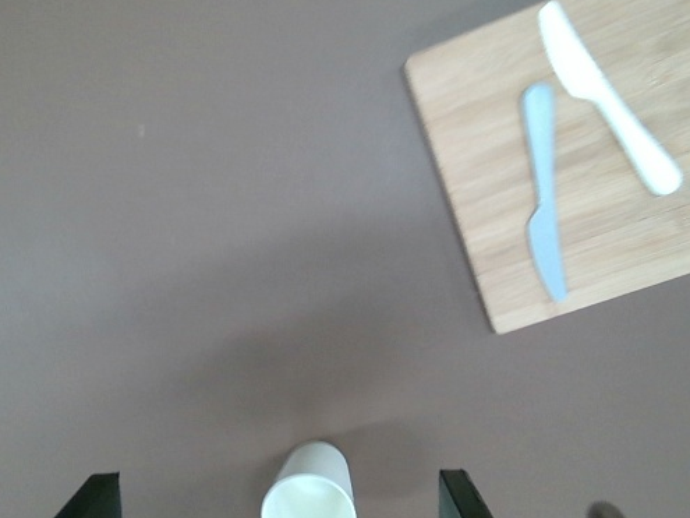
**Question:** So is the spot at column 601, row 317 further from the camera than 20 cm, would you say?
**Answer:** yep

**Question:** For this image, determine the depth of the cup at column 310, row 506. Report lengths in centimetres.
**Answer:** 43.8

**Question:** So how far is the spot at column 225, row 407 from the cup at column 310, row 506, in centimetres?
**Answer:** 11.9

**Question:** distance camera the spot at column 225, row 407
Report lengths in centimetres.
**Answer:** 49.1

